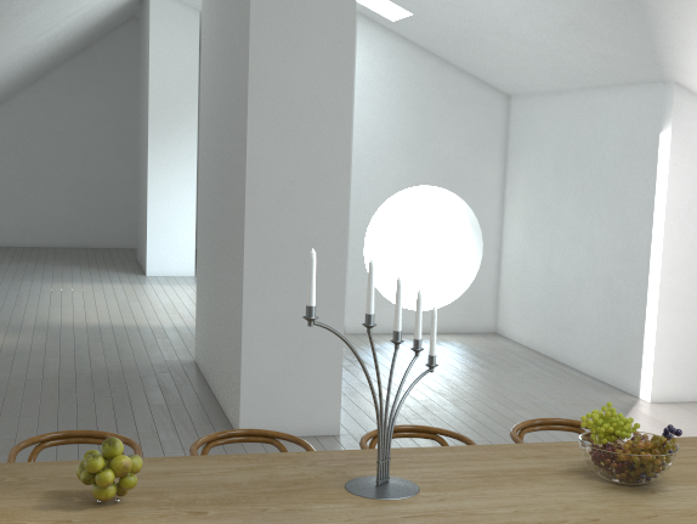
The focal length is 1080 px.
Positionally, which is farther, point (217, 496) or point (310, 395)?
point (310, 395)

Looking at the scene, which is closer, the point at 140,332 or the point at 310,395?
the point at 310,395

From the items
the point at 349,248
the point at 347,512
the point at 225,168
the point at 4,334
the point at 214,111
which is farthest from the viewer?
the point at 349,248

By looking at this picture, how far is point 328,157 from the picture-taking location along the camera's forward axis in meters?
7.23

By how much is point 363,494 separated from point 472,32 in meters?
6.97

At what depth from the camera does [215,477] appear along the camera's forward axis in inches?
150

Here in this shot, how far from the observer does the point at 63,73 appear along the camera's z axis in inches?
756

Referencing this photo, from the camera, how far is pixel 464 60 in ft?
36.5

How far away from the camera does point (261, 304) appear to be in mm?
7225

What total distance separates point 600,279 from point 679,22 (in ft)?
9.84

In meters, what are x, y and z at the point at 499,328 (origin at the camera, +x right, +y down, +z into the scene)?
(1.69, 0.74, 11.94)

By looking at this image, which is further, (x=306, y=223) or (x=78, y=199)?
(x=78, y=199)

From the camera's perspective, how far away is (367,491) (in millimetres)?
3682

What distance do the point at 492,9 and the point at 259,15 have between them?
2.66 m

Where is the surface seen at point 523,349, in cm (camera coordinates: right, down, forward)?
(181, 90, 1104)

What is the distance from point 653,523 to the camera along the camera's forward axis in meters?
3.48

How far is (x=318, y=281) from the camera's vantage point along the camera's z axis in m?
7.31

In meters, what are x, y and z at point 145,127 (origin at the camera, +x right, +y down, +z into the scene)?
(-3.05, -2.02, 16.31)

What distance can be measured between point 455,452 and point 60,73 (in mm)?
16444

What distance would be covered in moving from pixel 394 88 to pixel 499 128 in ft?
4.18

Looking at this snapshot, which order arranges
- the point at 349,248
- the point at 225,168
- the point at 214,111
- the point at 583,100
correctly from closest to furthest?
the point at 225,168 < the point at 214,111 < the point at 583,100 < the point at 349,248

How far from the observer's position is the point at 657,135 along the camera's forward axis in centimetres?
877

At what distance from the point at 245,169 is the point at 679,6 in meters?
3.01
